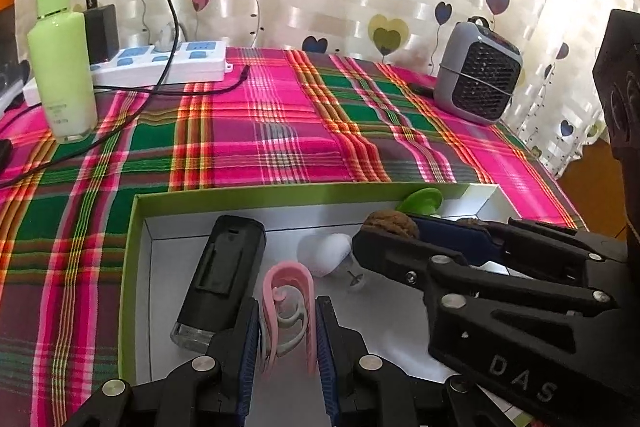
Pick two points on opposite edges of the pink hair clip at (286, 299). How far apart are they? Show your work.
Real size: about 3.9 cm
Edge pixels: (286, 261), (288, 352)
Size in the image = sqrt((288 - 286)^2 + (352 - 261)^2) = 91 px
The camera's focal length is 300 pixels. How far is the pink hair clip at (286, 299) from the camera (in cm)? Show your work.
Distance = focal length * real size / size in the image = 300 * 3.9 / 91 = 12.9 cm
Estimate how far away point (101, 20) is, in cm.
20.7
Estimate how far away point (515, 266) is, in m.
0.107
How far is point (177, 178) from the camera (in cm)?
18.5
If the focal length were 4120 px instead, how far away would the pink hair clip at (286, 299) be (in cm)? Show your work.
Distance = focal length * real size / size in the image = 4120 * 3.9 / 91 = 176.6 cm
